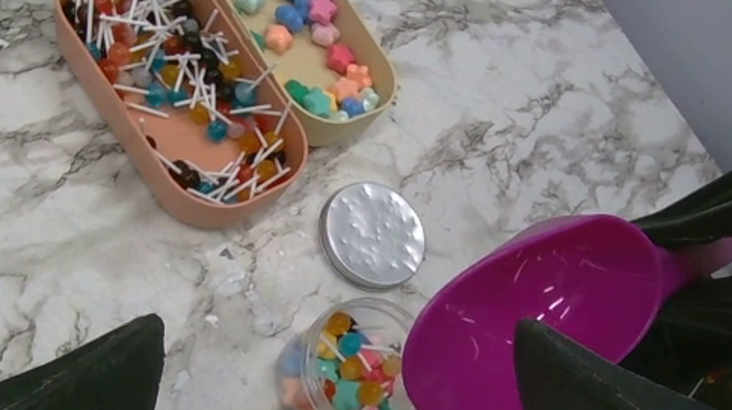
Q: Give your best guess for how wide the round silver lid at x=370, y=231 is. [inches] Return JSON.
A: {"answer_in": 3.2}
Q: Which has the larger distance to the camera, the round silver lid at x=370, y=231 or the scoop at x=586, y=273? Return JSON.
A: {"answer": "round silver lid"}
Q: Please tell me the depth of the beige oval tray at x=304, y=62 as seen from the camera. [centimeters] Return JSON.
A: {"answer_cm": 47.0}
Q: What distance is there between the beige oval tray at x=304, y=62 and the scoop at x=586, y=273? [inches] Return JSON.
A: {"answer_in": 12.6}
